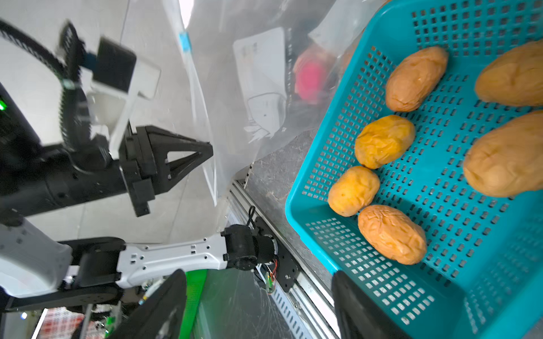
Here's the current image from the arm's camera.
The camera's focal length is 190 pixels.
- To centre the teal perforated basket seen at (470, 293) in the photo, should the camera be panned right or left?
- right
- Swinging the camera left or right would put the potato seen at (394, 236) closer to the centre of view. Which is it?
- right
